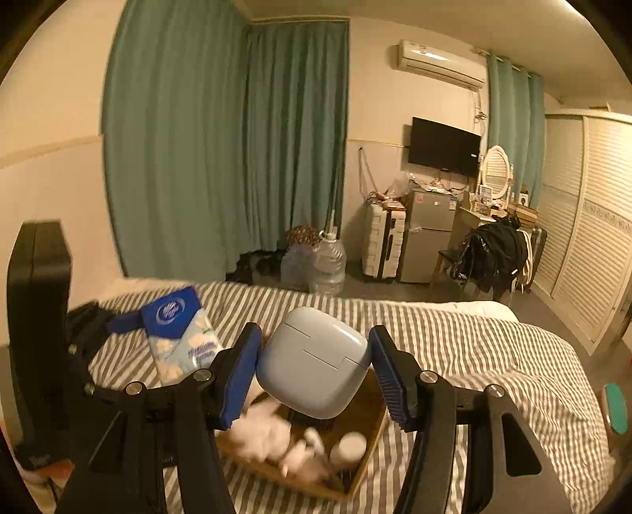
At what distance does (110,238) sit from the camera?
66.7cm

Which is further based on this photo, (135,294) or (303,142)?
(303,142)

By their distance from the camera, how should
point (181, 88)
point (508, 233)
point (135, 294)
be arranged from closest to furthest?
point (135, 294) < point (181, 88) < point (508, 233)

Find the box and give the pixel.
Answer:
(373,423)

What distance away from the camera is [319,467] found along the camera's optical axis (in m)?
0.243

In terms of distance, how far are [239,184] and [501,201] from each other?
255.9cm

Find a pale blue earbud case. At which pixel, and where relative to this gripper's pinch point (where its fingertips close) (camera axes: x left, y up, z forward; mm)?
(314, 362), offset (1, -8, -23)

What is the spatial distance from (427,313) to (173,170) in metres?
1.307

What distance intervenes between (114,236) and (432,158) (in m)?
2.357

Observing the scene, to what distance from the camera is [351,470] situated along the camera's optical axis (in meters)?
0.227

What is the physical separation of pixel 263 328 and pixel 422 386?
1.483 feet

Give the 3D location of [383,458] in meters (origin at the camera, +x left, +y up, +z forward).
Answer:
(-0.100, -0.285, 0.265)

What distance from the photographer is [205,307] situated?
19.75 inches

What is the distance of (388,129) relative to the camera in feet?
6.156

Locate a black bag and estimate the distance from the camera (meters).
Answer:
(492,251), 1.081 meters

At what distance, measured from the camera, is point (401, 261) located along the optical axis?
1.969m

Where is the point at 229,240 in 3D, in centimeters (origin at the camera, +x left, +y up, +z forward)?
(72.8, 20.6, 196.9)

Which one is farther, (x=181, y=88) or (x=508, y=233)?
(x=508, y=233)

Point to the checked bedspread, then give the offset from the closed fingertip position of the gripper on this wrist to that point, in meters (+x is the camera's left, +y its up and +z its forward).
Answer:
(494, 356), offset (-0.407, -0.171, 0.287)

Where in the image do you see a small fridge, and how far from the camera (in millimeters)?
(429,233), 1832 millimeters

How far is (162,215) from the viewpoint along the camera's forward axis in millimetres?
1040

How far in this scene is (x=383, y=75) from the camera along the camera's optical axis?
166.5cm
